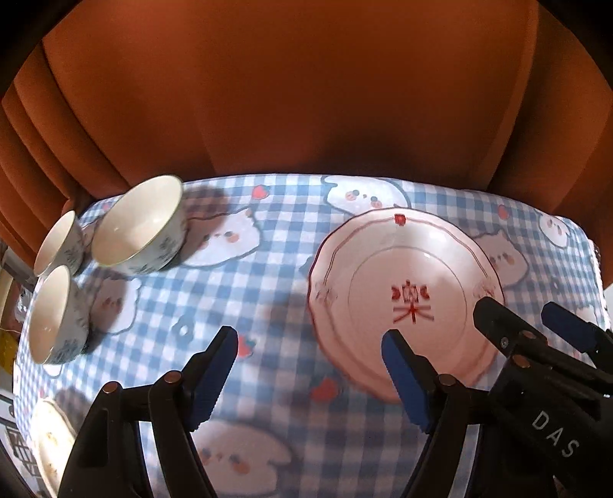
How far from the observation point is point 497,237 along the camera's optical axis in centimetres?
23.4

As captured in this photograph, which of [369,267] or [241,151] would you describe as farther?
[241,151]

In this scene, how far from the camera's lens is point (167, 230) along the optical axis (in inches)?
7.14

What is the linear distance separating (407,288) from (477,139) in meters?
0.20

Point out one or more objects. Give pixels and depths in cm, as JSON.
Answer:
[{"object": "tablecloth", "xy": [276, 268], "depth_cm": 22.9}, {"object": "pink plate", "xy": [406, 291], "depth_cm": 20.0}, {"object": "orange curtain", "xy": [291, 88], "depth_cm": 19.1}]

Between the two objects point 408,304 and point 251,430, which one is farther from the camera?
point 408,304

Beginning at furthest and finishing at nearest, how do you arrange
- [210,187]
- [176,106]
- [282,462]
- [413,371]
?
1. [210,187]
2. [176,106]
3. [282,462]
4. [413,371]

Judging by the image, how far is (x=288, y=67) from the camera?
0.17 m

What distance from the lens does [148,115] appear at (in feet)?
0.68

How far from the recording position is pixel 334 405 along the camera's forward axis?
16.1 centimetres

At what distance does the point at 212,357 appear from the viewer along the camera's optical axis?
3.38 inches

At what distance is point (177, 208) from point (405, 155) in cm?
25.9

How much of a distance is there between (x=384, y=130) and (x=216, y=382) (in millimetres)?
275

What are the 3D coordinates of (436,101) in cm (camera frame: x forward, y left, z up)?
(17.2, -13.2, 17.3)

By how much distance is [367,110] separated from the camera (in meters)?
0.20

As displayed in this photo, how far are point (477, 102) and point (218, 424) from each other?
396mm

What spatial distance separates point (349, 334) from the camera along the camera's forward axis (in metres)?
0.17

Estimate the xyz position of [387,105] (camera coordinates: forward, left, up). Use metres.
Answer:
(0.194, -0.082, 0.170)
